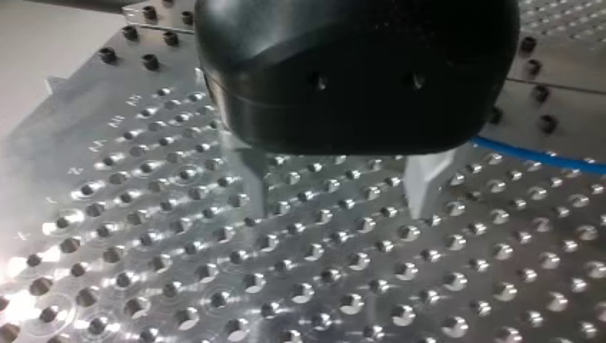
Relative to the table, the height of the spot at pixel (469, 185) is 0.000 m.
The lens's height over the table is 0.155 m.
